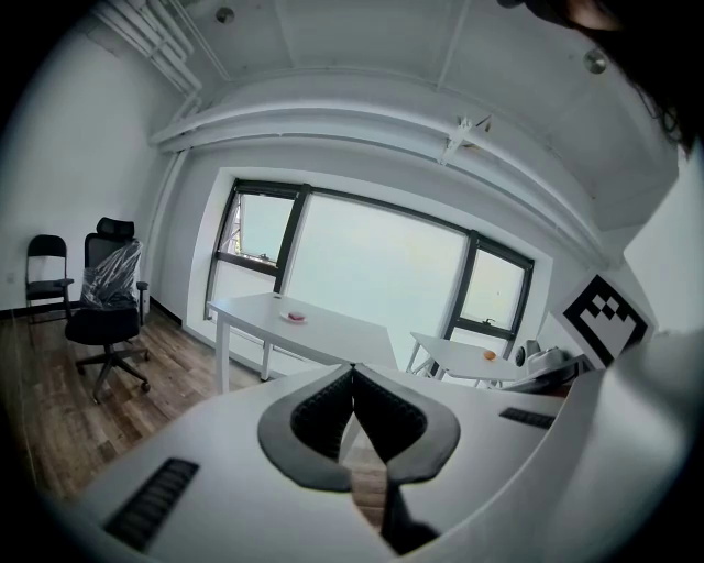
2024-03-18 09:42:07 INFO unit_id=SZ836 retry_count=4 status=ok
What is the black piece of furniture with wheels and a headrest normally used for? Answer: Sitting at a desk
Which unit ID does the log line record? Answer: SZ836
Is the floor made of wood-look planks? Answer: Yes, it is.
Along the viewing direction, how far away is the surface at <428, 147>? Answer: 859 millimeters
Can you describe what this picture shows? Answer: A fisheye view from a gripper shows a white room with light-coloured tables, black chairs, dark-framed windows and pipes along the ceiling.
Ranking the surface at <459, 356> and the surface at <418, 183> by distance from the camera, which comes out farther? Answer: the surface at <418, 183>
Of the surface at <268, 251> and the point near <294, 317>, which one is farther from the camera? Answer: the surface at <268, 251>
